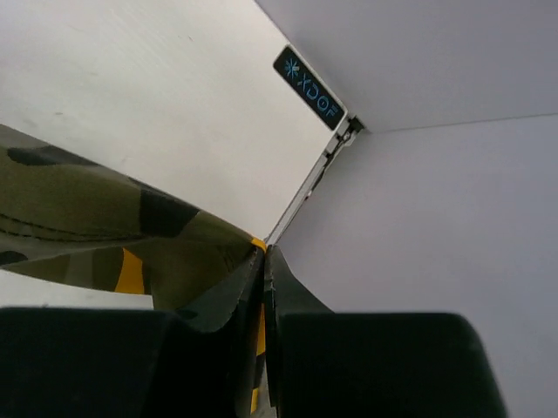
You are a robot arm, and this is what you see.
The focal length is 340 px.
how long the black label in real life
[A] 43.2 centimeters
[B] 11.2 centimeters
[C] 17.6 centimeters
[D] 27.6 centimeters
[B] 11.2 centimeters
